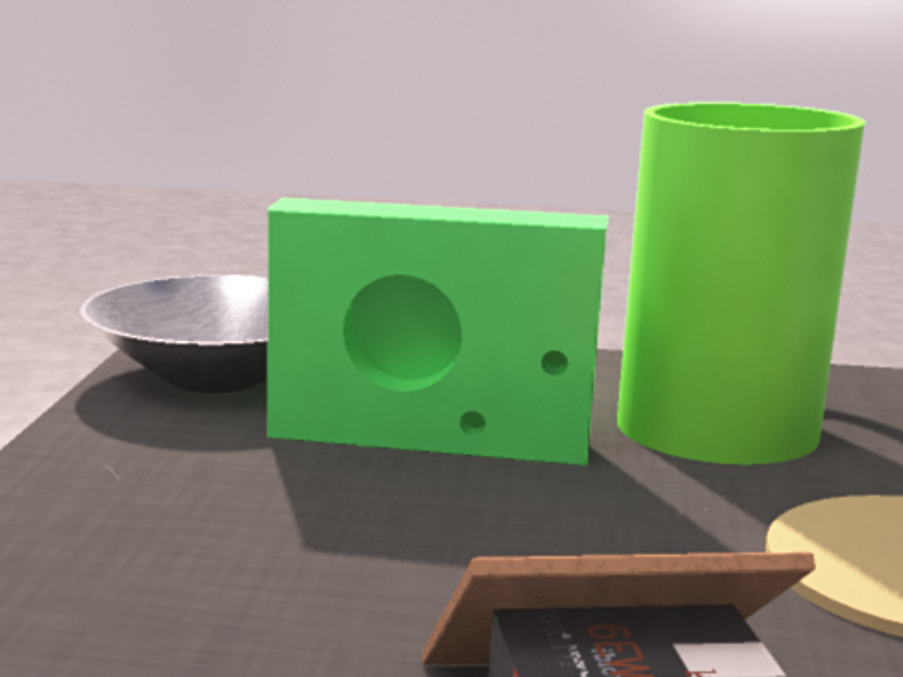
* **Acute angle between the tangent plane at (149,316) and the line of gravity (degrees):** 48
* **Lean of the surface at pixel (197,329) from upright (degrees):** 50
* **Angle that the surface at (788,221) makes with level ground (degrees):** 90
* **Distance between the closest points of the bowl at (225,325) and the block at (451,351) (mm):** 4
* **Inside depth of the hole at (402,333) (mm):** 13
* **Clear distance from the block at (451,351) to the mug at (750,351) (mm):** 18
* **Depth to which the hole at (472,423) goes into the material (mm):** 8
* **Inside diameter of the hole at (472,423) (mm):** 9
